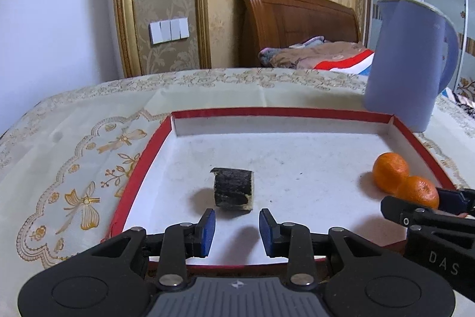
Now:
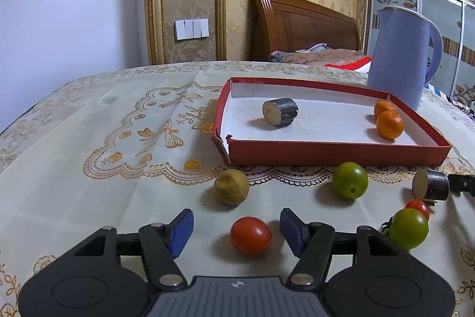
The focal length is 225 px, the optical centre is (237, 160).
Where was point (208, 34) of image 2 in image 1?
[188, 35]
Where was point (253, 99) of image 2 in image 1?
[202, 138]
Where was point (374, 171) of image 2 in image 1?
hidden
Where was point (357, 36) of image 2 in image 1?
[357, 27]
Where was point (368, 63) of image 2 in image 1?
[370, 58]
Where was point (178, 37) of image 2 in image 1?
[154, 41]
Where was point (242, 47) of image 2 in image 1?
[230, 45]
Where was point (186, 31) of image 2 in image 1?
[163, 34]
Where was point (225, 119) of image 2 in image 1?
[148, 186]
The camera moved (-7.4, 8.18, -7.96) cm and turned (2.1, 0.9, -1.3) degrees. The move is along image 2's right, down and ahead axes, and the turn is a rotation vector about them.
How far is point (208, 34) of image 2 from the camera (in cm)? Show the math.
Match in image 1: (188, 35)
Lens distortion: too large to triangulate
Depth by eye ≈ 94.5 cm
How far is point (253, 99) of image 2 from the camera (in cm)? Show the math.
Match in image 1: (202, 138)
Lens distortion: small
Corrected for the turn = (202, 138) rotated by (-2.1, -0.9, 1.3) degrees = (199, 145)
Parallax in x = 199 − 253 = -54 px
Pixels from centre = 199 − 237 = -38 px
Depth = (focal length × move right − pixels from centre × move ahead) / parallax = (225 × (-7.4) − (-38) × (-7.96)) / (-54) = (-1665 − 302.48) / (-54) = -1967.48 / (-54) = 36.4 cm
